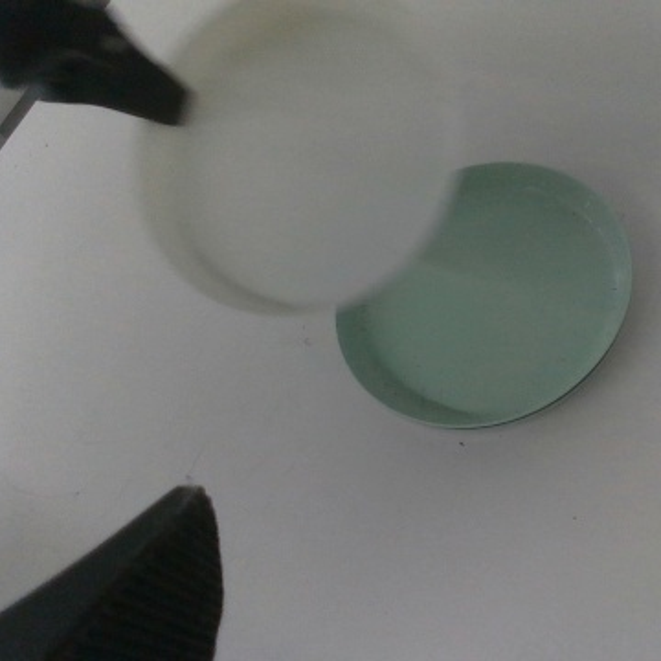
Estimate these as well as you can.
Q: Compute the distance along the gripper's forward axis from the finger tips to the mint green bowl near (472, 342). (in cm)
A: Around 37.6 centimeters to go.
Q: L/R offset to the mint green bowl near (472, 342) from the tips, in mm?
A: 20 millimeters right.
